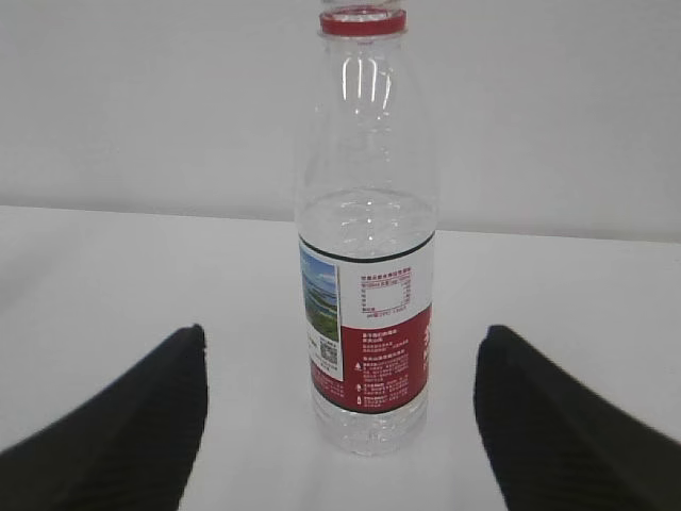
Q1. Estimate the distance from the camera to the bottle near (x=367, y=245).
A1. 20.7cm

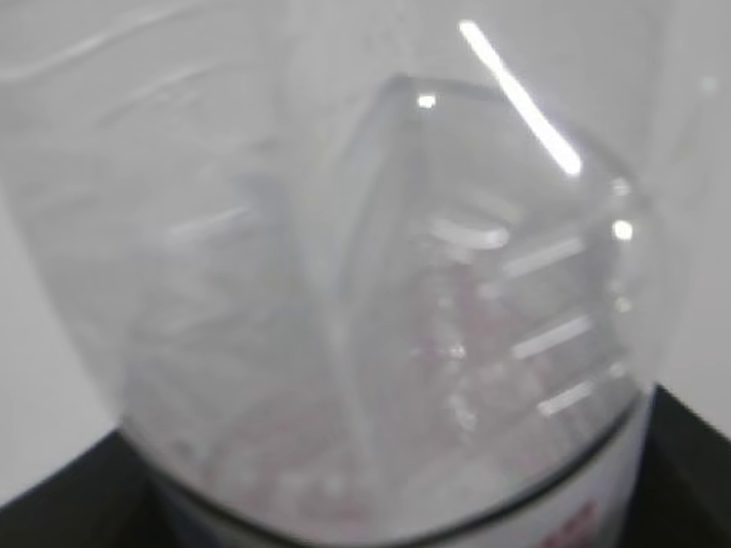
Q2. Estimate the distance from the camera to the point at (x=660, y=17).
A2. 34.6cm

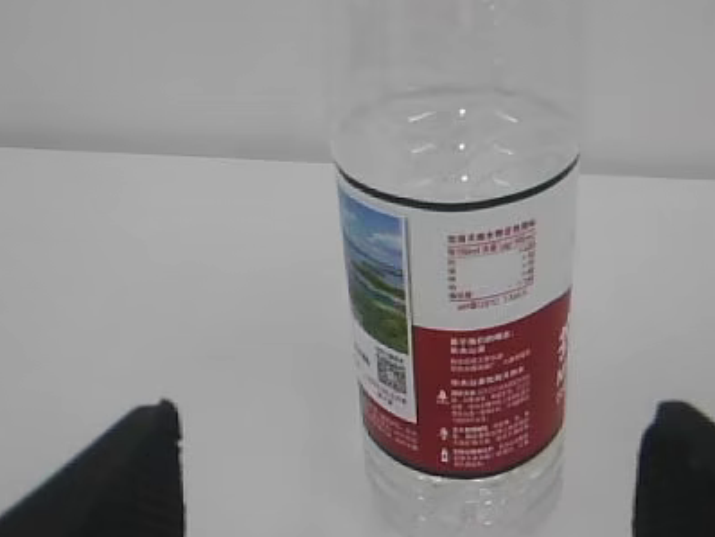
Q3. Estimate the distance from the camera to the point at (x=132, y=345).
A3. 37.1cm

